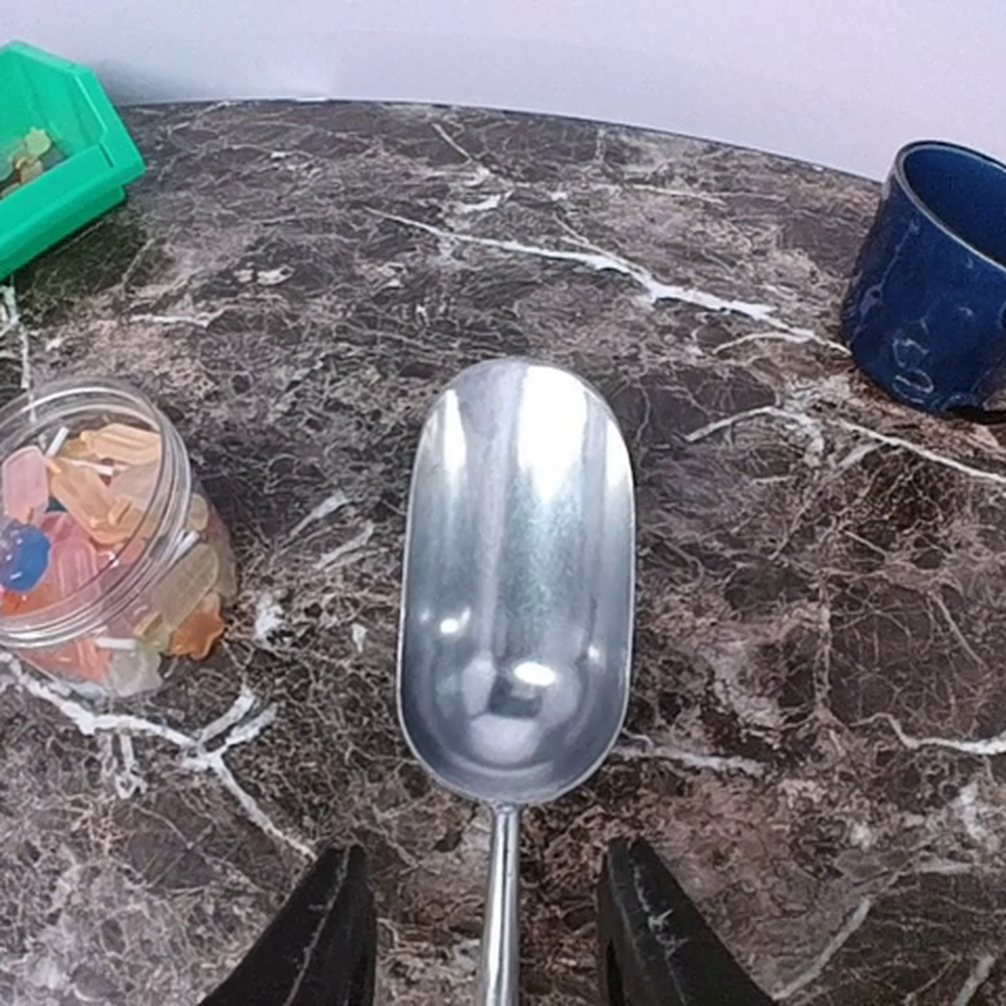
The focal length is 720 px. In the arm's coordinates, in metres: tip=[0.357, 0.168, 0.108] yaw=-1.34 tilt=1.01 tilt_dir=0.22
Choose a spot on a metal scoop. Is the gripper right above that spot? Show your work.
Metal scoop: at (518, 535)
Where the gripper would land: (483, 888)
Gap right in the picture ≈ 0.009 m
Gap up in the picture ≈ 0.081 m
Picture right, in the arm's axes = (cos(yaw), sin(yaw)) = (cos(-1.34), sin(-1.34)) = (0.229, -0.973)
Picture up, in the arm's axes = (-sin(yaw), cos(yaw)) = (0.973, 0.229)
Move = gap right × picture right + gap up × picture up = 0.009 × (0.229, -0.973) + 0.081 × (0.973, 0.229) = (0.081, 0.010) m
New position = tip + move = (0.357, 0.168) + (0.081, 0.010) = (0.438, 0.178) m
Length of the move = √(0.081² + 0.010²) = 0.082 m
Lined up (within 0.02 m)? 0.082 ≥ 0.02, so no
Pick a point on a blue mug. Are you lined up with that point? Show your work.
Blue mug: at (971, 277)
Where the gripper would land: (483, 888)
Gap right in the picture ≈ 0.169 m
Gap up in the picture ≈ 0.166 m
Picture right, in the arm's axes = (cos(yaw), sin(yaw)) = (cos(-1.34), sin(-1.34)) = (0.229, -0.973)
Picture up, in the arm's axes = (-sin(yaw), cos(yaw)) = (0.973, 0.229)
Move = gap right × picture right + gap up × picture up = 0.169 × (0.229, -0.973) + 0.166 × (0.973, 0.229) = (0.200, -0.126) m
New position = tip + move = (0.357, 0.168) + (0.200, -0.126) = (0.557, 0.042) m
Length of the move = √(0.200² + (-0.126)²) = 0.236 m
Lined up (within 0.02 m)? 0.236 ≥ 0.02, so no
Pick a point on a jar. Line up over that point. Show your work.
Jar: at (80, 554)
Where the gripper would land: (483, 888)
Gap right in the picture ≈ -0.110 m
Gap up in the picture ≈ 0.076 m
Picture right, in the arm's axes = (cos(yaw), sin(yaw)) = (cos(-1.34), sin(-1.34)) = (0.229, -0.973)
Picture up, in the arm's axes = (-sin(yaw), cos(yaw)) = (0.973, 0.229)
Move = gap right × picture right + gap up × picture up = -0.110 × (0.229, -0.973) + 0.076 × (0.973, 0.229) = (0.049, 0.124) m
New position = tip + move = (0.357, 0.168) + (0.049, 0.124) = (0.406, 0.292) m
Length of the move = √(0.049² + 0.124²) = 0.133 m
Already lined up (within 0.02 m)? 0.133 ≥ 0.02, so no
